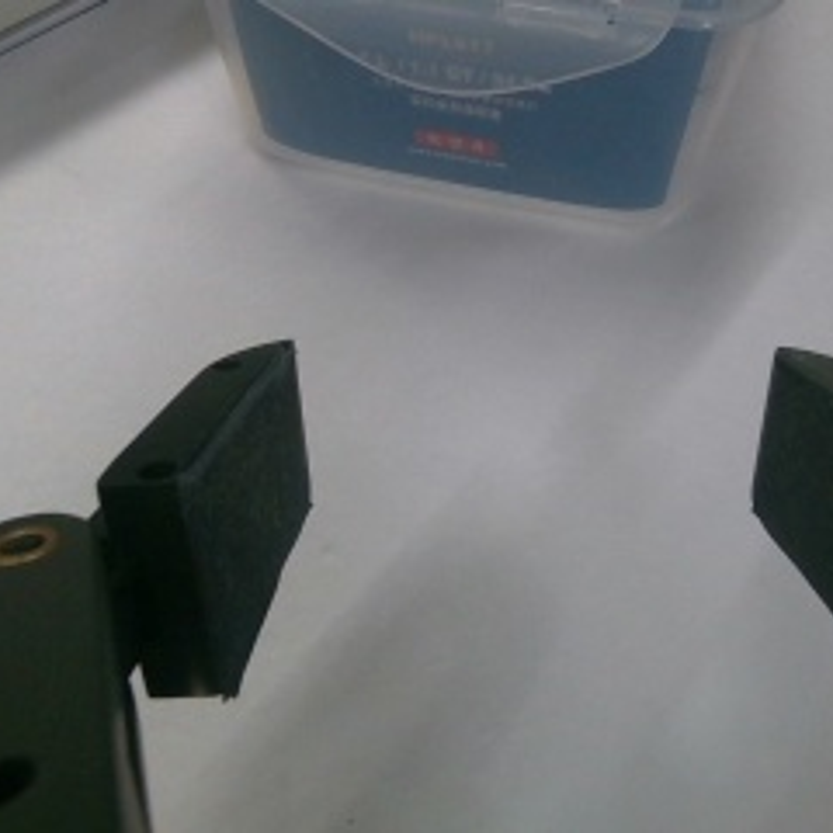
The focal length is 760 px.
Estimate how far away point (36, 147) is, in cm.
18.9
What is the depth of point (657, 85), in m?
0.144
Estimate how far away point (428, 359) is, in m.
0.160
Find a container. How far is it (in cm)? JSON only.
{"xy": [536, 98], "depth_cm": 15.2}
